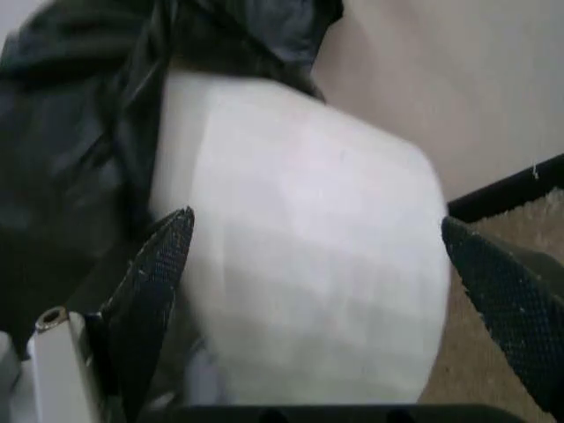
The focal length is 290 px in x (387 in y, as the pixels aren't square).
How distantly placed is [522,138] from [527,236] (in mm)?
123

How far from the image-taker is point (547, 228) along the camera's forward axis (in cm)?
44.7

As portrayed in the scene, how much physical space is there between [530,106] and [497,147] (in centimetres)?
6.0

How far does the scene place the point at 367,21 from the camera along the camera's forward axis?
387 millimetres

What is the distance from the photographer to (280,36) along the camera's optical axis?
33.9 centimetres

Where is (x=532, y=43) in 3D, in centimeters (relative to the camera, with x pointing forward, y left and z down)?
(35.8, -32.1, -16.2)

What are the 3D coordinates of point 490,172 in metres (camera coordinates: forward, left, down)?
(0.476, -0.356, -0.053)

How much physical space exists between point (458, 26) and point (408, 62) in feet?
0.213

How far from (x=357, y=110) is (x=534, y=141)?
0.267 m

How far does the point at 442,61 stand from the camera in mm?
394

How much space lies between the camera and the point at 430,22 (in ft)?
1.215

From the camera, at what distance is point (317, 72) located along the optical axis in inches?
17.52

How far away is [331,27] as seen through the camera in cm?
40.5

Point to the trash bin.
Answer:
(307, 238)

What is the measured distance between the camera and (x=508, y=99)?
401mm
